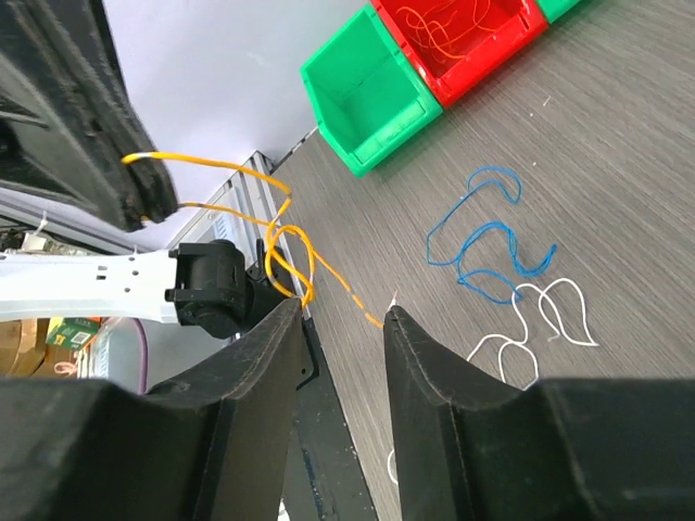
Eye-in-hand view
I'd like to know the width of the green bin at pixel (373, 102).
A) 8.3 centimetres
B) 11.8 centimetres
B) 11.8 centimetres
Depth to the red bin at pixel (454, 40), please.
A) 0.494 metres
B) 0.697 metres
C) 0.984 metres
A) 0.494 metres
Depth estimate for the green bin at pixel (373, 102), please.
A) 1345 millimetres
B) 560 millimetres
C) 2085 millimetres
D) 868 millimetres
B) 560 millimetres
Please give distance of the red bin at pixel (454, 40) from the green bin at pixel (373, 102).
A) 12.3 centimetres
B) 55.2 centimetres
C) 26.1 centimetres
A) 12.3 centimetres
